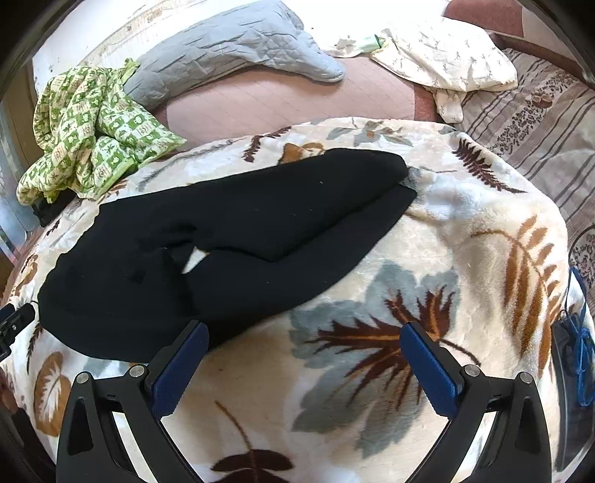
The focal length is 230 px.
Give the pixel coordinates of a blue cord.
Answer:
(580,357)

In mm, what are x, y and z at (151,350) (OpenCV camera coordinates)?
(-111, 70, 131)

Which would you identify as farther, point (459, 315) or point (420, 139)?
point (420, 139)

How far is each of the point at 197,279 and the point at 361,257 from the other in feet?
0.489

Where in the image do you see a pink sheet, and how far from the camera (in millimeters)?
[279, 100], 433 millimeters

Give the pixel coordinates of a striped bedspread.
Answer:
(539,123)

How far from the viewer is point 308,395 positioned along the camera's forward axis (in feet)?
0.417

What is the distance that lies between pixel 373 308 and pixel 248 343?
97 millimetres

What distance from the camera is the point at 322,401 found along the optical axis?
0.124 meters

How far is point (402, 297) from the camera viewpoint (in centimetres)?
16.7

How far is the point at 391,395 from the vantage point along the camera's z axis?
0.395ft

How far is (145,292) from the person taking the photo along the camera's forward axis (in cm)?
14.6

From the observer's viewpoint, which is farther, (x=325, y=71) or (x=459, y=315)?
(x=325, y=71)

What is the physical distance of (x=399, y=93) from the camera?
0.405 m

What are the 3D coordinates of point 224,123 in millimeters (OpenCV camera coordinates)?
(-190, -318, 460)

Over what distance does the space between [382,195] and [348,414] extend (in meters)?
0.204

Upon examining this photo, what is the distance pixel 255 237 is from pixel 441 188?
0.630ft

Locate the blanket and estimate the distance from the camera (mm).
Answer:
(409,316), 156 mm

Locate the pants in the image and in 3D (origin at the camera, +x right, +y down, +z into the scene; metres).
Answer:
(242, 238), at (-0.056, -0.016, 0.204)

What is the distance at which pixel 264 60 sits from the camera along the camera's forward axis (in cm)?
34.9

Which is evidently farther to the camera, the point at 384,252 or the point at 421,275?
the point at 384,252

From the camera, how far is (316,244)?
8.05 inches
